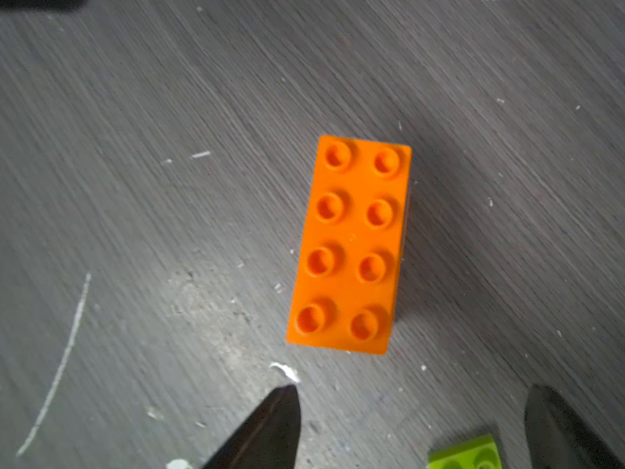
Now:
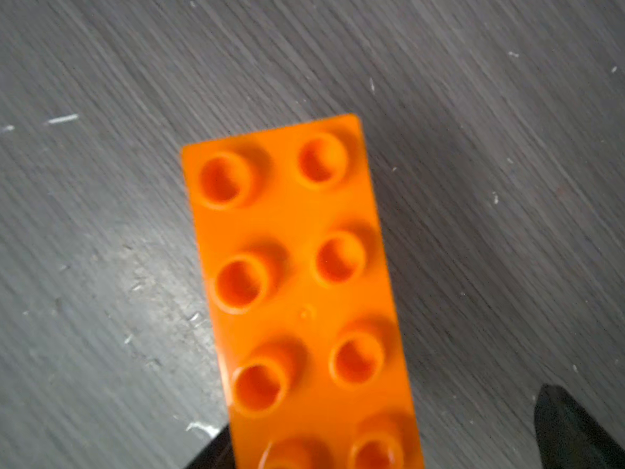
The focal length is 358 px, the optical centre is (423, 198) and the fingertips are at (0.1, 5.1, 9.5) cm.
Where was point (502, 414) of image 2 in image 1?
[500, 366]
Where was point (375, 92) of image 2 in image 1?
[402, 130]
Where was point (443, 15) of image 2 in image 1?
[448, 77]
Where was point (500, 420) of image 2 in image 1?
[499, 372]
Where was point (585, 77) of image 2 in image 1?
[556, 114]
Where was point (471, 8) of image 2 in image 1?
[468, 70]
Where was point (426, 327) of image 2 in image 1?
[440, 297]
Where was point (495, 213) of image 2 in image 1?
[490, 213]
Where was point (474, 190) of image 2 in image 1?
[475, 196]
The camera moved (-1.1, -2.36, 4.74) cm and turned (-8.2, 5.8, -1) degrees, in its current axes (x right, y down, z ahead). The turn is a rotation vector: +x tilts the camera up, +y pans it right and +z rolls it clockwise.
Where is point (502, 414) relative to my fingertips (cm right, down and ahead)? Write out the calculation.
Same point in image 1: (500, 366)
Lens distortion: small
With the camera's turn undone = (500, 366) rotated by (8.2, -5.8, 1) degrees = (457, 306)
Disparity in y = 306 - 414 = -108 px
Pixels from centre = 306 - 198 = 108 px
Depth = (focal length × move down - pixels from centre × move ahead) / disparity = (358 × (-2.36) - 108 × 4.74) / (-108) = (-844.88 - 511.92) / (-108) = -1356.8 / (-108) = 12.6 cm
Right of the camera ≈ 2.8 cm
Down from the camera ≈ 7.1 cm
From the fingertips = (right, down, depth) - fingertips = (2.8, 7.1, 12.6) - (0.1, 5.1, 9.5) = (2.7, 2.0, 3.1) cm
If I closed now, would that point be between the fingertips? no
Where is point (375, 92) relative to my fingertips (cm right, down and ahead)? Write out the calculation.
Same point in image 1: (402, 130)
Lens distortion: small
With the camera's turn undone = (402, 130) rotated by (8.2, -5.8, 1) degrees = (365, 73)
Disparity in y = 73 - 92 = -19 px
Pixels from centre = 73 - 198 = -125 px
Depth = (focal length × move down - pixels from centre × move ahead) / disparity = (358 × (-2.36) - (-125) × 4.74) / (-19) = (-844.88 - (-592.5)) / (-19) = -252.38 / (-19) = 13.3 cm
Right of the camera ≈ -1.8 cm
Down from the camera ≈ -3.7 cm
From the fingertips = (right, down, depth) - fingertips = (-1.8, -3.7, 13.3) - (0.1, 5.1, 9.5) = (-1.9, -8.8, 3.8) cm
If I closed now, would that point be between the fingertips? no
